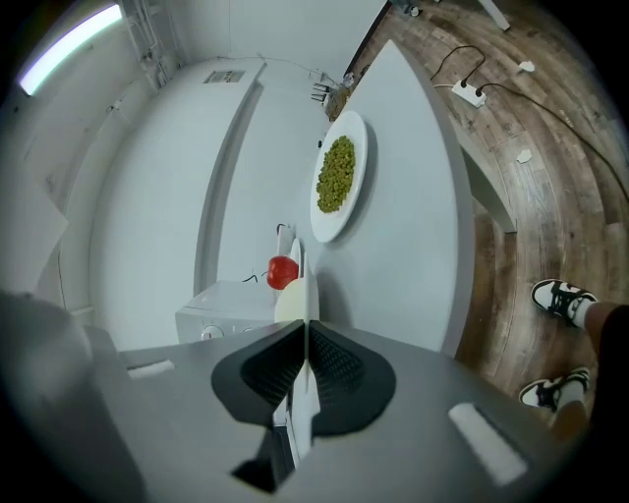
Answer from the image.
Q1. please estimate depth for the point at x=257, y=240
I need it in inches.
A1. ~52.9 inches.

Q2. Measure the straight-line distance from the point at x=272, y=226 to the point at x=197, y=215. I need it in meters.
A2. ~0.692 meters.

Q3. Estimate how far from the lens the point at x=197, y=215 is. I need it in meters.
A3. ~1.068 meters.

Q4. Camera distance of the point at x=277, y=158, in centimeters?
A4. ~143.5 centimeters.

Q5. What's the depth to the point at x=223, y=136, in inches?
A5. ~44.9 inches.

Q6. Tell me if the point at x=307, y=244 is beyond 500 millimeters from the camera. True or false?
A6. False.

